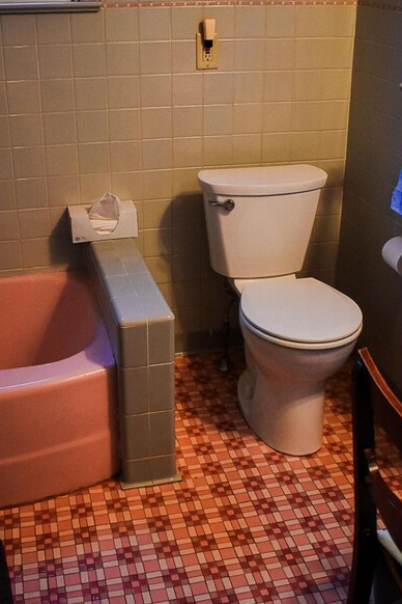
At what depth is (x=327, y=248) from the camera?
3367 millimetres

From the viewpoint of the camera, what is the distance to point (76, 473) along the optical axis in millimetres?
2544

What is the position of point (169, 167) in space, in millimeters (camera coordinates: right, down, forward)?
(-117, -497, 3059)

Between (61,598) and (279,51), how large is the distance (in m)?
1.99

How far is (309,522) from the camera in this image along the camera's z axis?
245 cm

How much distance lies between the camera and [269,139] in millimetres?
3132

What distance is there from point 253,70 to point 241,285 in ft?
2.60

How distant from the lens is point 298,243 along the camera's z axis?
298 cm

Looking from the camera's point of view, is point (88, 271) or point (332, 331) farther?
point (88, 271)

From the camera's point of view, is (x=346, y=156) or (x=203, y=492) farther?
(x=346, y=156)

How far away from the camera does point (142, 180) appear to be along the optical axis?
3053 millimetres

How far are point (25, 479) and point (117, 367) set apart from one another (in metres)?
0.43

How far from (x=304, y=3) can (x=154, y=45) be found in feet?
1.84

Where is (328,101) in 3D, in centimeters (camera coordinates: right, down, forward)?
(48, -76, 313)

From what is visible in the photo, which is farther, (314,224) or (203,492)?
(314,224)

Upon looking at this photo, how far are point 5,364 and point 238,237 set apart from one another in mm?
973

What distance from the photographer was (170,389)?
2.51 meters

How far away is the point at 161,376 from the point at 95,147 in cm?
94

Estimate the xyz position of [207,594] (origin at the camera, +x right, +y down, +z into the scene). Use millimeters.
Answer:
(17, 764, 2185)

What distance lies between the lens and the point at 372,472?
5.00 ft

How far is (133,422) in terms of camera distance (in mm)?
2519
